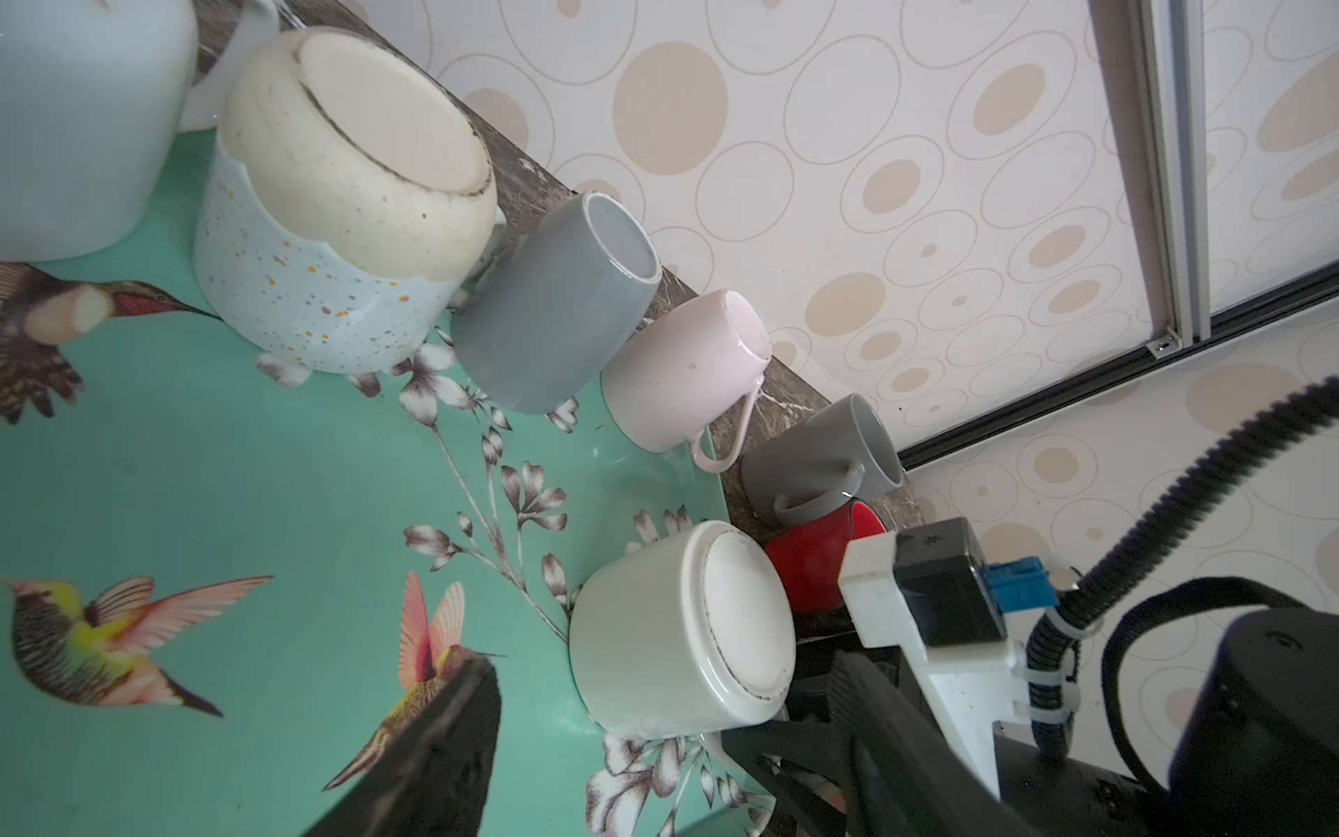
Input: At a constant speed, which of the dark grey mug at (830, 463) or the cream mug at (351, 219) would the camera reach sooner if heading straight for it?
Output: the cream mug
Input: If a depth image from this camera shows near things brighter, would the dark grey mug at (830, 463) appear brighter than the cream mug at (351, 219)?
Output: no
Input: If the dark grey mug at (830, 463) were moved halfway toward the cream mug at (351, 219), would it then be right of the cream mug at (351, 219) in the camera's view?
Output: yes
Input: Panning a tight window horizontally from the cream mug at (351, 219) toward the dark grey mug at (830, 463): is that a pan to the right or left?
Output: right
